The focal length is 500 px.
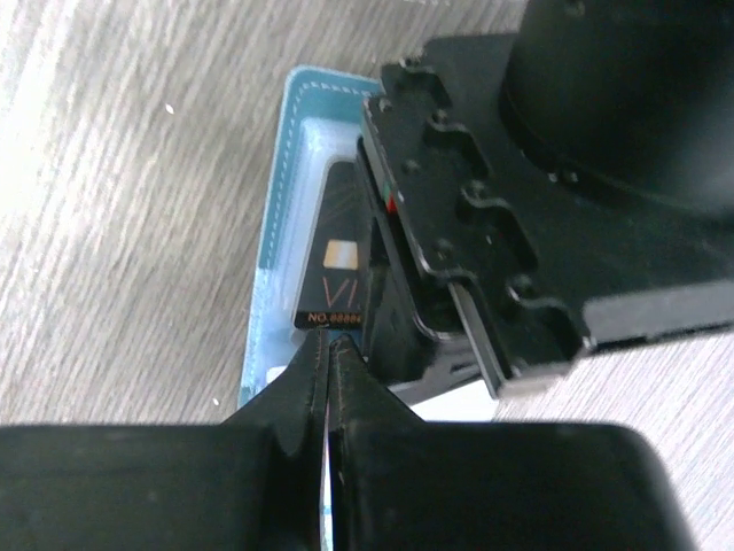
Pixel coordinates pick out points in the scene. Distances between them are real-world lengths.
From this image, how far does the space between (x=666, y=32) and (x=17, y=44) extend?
0.127 meters

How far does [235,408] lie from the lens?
166mm

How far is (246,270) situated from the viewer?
0.490 ft

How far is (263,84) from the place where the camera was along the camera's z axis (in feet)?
0.431

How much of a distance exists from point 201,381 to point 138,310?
0.032 metres

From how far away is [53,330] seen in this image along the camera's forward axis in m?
0.134

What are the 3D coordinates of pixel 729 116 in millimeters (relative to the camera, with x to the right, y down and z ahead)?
(47, -21, 67)

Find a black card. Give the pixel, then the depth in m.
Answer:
(337,271), 0.144 m

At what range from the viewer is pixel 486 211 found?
0.270 feet

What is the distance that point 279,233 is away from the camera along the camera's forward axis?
5.63 inches

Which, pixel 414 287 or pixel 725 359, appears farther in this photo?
pixel 725 359

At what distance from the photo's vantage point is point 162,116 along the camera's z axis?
12.5 centimetres

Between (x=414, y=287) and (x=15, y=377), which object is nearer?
(x=414, y=287)

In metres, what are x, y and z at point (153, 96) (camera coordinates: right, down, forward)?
(-0.054, -0.045, 0.122)

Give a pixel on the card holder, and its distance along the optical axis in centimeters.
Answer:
(273,241), 14.4 centimeters

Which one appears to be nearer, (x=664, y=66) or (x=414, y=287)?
(x=664, y=66)

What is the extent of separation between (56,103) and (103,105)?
10 mm

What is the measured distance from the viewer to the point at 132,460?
0.031m

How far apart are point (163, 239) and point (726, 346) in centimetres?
27.5
